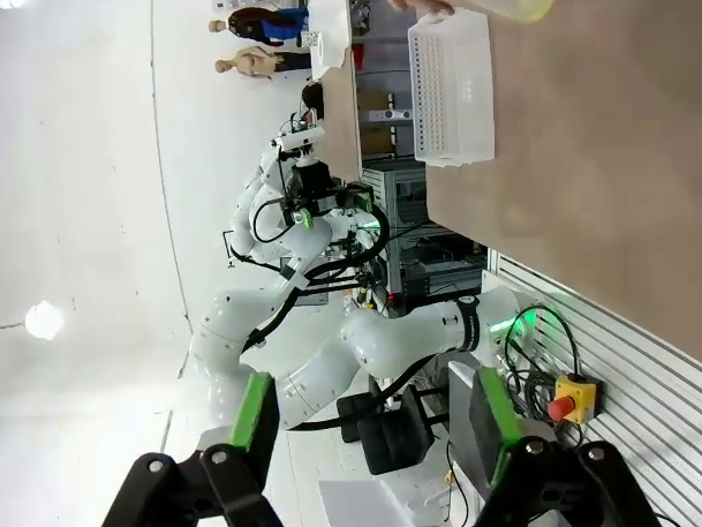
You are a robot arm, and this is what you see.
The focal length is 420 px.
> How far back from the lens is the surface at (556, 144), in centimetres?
52.7 centimetres.
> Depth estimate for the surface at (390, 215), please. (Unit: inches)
75.7 inches.
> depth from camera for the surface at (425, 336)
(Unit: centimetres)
84.4 centimetres.
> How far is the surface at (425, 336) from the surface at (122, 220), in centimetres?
351.6 centimetres.
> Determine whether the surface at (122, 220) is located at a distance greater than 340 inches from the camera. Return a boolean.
False
